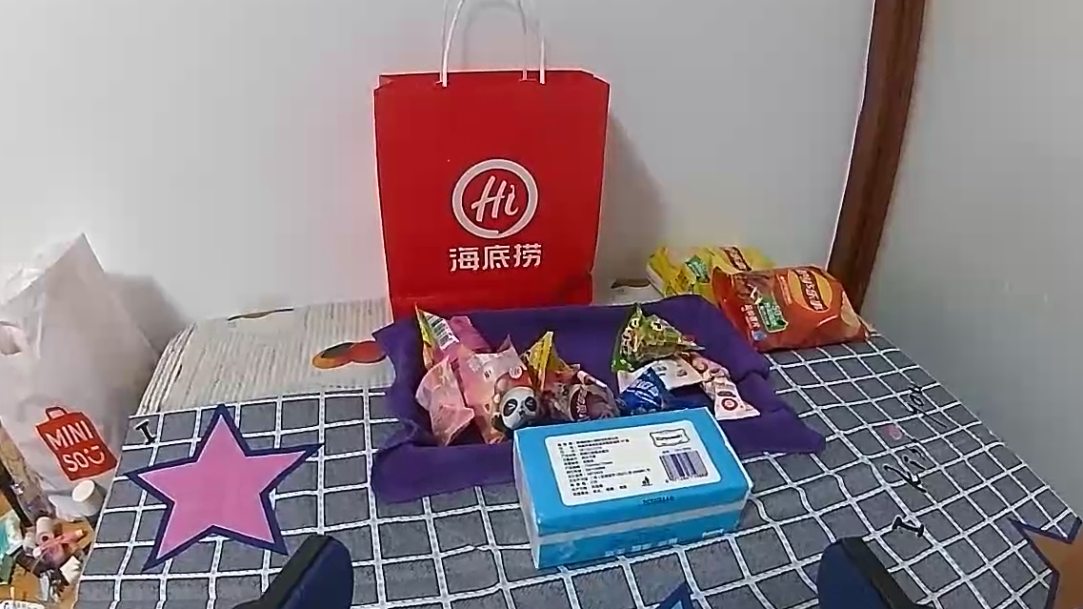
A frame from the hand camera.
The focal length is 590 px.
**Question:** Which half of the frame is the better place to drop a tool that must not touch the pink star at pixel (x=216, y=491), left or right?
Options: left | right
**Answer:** right

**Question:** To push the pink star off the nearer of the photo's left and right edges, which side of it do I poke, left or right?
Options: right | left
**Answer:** right

